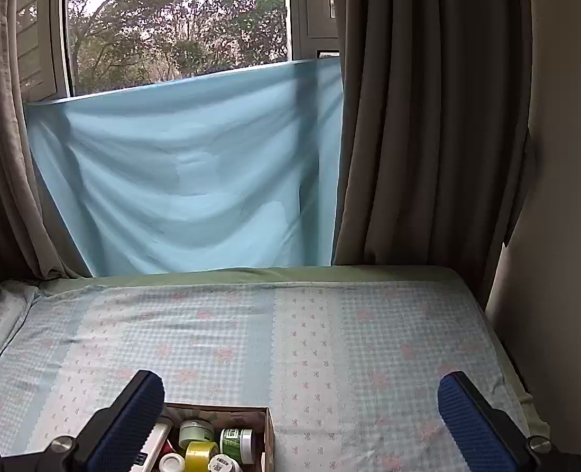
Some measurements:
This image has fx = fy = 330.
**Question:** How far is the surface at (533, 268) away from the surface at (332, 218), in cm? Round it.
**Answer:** That's roughly 72 centimetres.

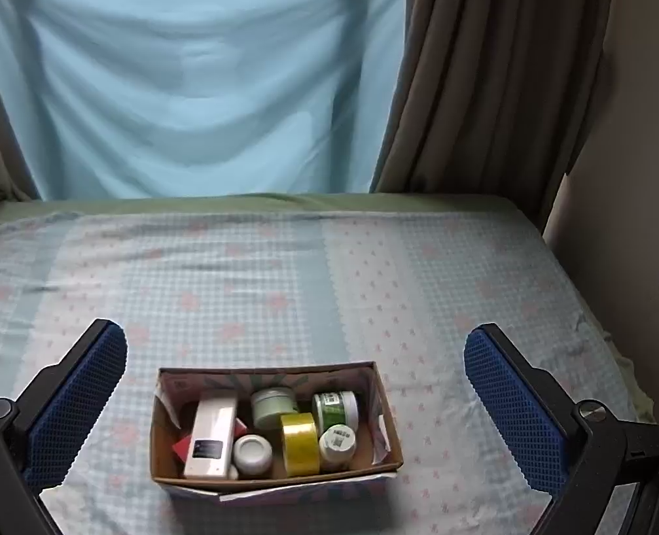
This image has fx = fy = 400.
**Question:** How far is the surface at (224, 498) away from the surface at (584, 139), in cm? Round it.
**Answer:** That's roughly 120 centimetres.

